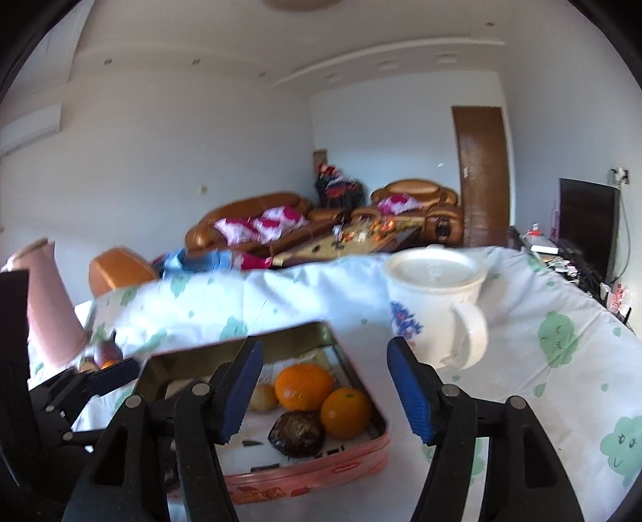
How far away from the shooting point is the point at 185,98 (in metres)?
2.09

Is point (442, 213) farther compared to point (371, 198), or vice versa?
point (371, 198)

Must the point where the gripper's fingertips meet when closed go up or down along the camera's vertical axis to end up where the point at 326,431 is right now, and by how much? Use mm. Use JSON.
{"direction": "down", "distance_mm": 80}

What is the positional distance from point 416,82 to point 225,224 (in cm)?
381.7

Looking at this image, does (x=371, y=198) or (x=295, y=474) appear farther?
(x=371, y=198)

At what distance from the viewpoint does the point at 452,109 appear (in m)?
2.92

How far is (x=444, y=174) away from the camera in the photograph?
3439 mm

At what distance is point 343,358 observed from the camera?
0.21 metres

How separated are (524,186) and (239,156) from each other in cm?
409.9

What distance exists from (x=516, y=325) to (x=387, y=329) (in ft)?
0.51

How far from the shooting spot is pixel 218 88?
7.988 feet

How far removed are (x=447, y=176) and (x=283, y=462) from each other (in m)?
4.25

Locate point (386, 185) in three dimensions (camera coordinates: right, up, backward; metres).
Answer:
(1.018, 1.479, -3.719)

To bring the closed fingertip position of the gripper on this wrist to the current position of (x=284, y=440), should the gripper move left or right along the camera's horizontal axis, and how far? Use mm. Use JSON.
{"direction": "left", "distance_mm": 29}

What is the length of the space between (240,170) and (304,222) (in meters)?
1.18

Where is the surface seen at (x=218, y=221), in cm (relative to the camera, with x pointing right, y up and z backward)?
(-118.8, 62.6, -254.9)

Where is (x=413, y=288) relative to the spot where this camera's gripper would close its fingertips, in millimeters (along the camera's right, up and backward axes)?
(69, 27, -55)

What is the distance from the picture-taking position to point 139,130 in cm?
175.1

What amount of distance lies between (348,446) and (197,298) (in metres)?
0.30

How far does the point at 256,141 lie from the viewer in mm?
3195

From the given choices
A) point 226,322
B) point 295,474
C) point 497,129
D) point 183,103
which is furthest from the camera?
point 497,129

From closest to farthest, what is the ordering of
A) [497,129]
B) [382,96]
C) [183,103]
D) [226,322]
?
[226,322], [183,103], [497,129], [382,96]

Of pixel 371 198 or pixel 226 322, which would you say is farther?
pixel 371 198

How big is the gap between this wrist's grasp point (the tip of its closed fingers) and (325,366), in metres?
0.12

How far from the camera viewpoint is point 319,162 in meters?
4.40

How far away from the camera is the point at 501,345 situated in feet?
0.65

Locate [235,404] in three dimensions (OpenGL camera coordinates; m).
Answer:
(-0.031, -0.045, -0.075)
